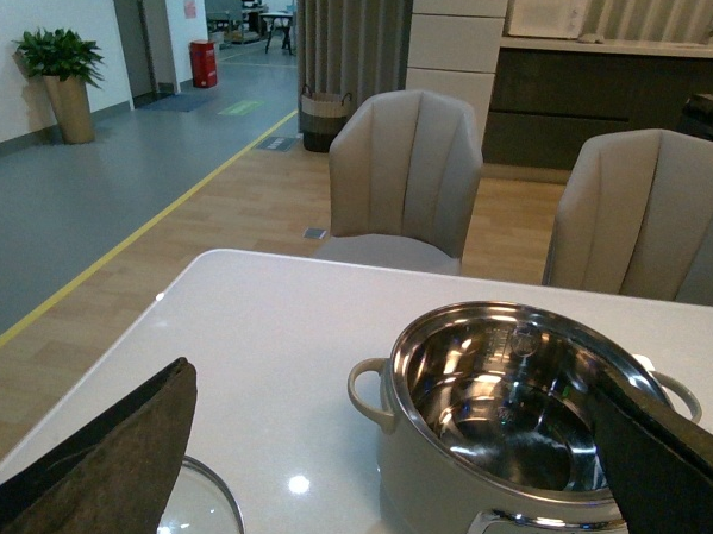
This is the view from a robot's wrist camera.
<question>Pick the farther one: pixel (256, 421) or pixel (381, 287).</question>
<answer>pixel (381, 287)</answer>
<question>how far away is the pot at (444, 498) from the camera in this shot
In cm, please. Digits only.</question>
<answer>34.6</answer>
